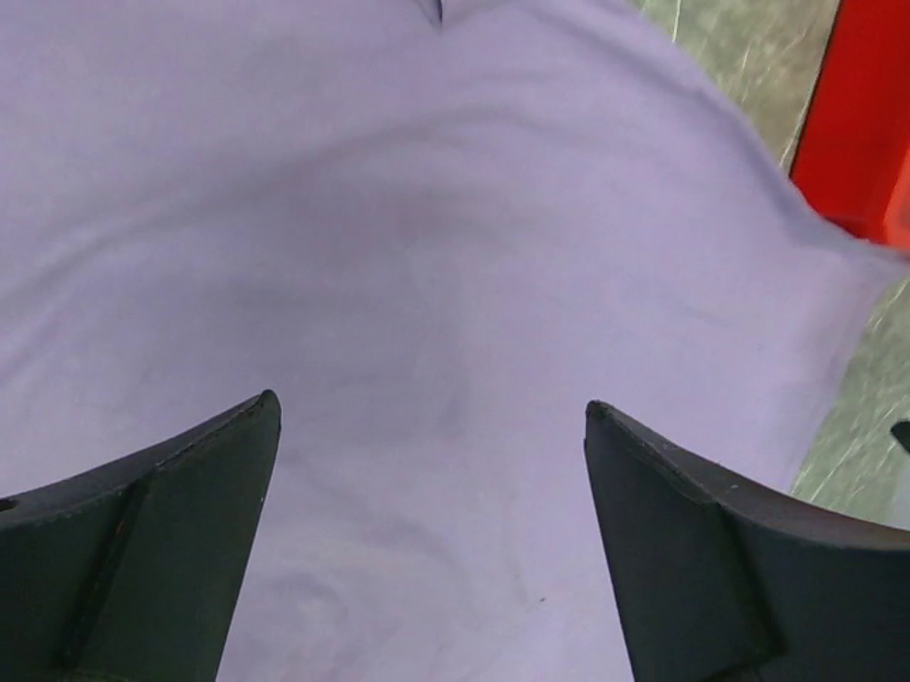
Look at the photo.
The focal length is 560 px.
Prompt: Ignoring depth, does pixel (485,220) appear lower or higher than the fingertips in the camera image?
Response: higher

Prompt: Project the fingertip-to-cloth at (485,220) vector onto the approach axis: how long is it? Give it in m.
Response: 0.152 m

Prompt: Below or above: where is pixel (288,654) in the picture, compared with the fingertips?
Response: below

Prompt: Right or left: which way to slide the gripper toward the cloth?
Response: right

